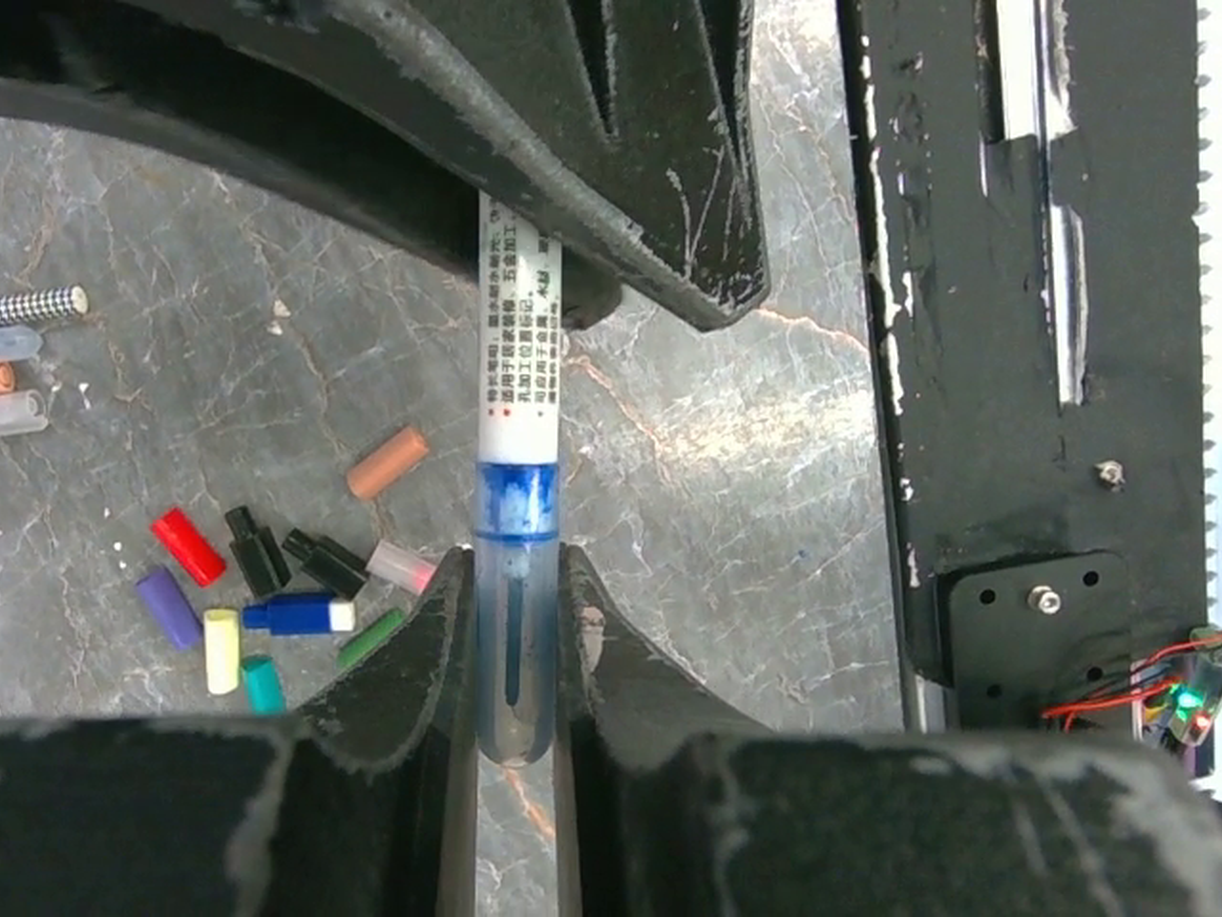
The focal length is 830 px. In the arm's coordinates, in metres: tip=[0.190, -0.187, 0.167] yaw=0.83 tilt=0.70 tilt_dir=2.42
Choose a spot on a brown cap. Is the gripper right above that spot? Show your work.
Brown cap: pixel (400, 453)
Going straight down, the gripper lands at: (517, 564)
Error right in the image ≈ -0.047 m
Error up in the image ≈ -0.006 m, ignoring height (the point only appears above the landing spot because of the viewpoint)
Image right, in the arm's axes = (cos(yaw), sin(yaw)) = (cos(0.83), sin(0.83)) = (0.675, 0.738)
Image up, in the arm's axes = (-sin(yaw), cos(yaw)) = (-0.738, 0.675)
Move = error right × image right + error up × image up = -0.047 × (0.675, 0.738) + (-0.006) × (-0.738, 0.675) = (-0.027, -0.039) m
New position = tip + move = (0.190, -0.187) + (-0.027, -0.039) = (0.163, -0.226) m
Distance to move = √((-0.027)² + (-0.039)²) = 0.047 m
Lined up (within 0.02 m)? 0.047 ≥ 0.02, so no
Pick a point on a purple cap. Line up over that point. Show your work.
Purple cap: pixel (168, 606)
Going straight down, the gripper lands at: (517, 564)
Error right in the image ≈ -0.135 m
Error up in the image ≈ -0.064 m
Image right, in the arm's axes = (cos(yaw), sin(yaw)) = (cos(0.83), sin(0.83)) = (0.675, 0.738)
Image up, in the arm's axes = (-sin(yaw), cos(yaw)) = (-0.738, 0.675)
Move = error right × image right + error up × image up = -0.135 × (0.675, 0.738) + (-0.064) × (-0.738, 0.675) = (-0.044, -0.143) m
New position = tip + move = (0.190, -0.187) + (-0.044, -0.143) = (0.146, -0.330) m
Distance to move = √((-0.044)² + (-0.143)²) = 0.150 m
Lined up before the move (within 0.02 m)? 0.150 ≥ 0.02, so no
